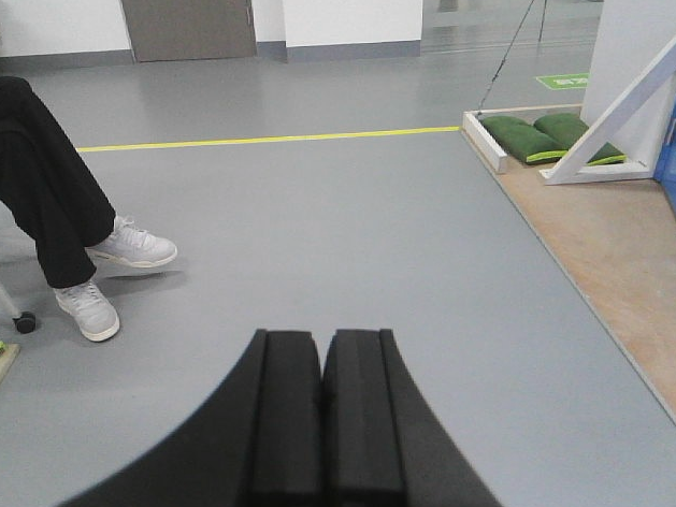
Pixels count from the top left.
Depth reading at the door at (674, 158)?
about 6.0 feet
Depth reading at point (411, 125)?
about 8.5 feet
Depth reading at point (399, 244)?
about 5.6 feet
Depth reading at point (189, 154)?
about 7.9 feet
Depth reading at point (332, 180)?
about 7.0 feet
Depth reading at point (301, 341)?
about 0.4 feet
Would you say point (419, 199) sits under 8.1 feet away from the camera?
yes
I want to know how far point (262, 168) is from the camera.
about 7.4 feet
